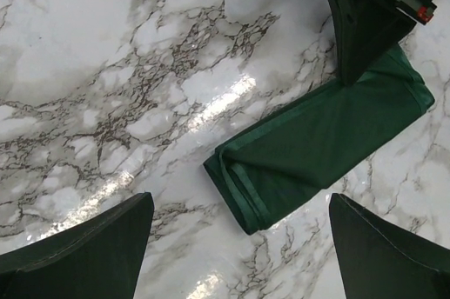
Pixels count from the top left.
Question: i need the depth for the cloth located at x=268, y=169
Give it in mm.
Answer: 293 millimeters

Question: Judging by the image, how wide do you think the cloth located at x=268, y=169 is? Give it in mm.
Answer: 84 millimeters

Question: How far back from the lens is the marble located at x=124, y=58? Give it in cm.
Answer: 28.8 centimeters

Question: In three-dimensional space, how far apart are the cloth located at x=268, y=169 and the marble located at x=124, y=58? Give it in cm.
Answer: 15.5 centimeters

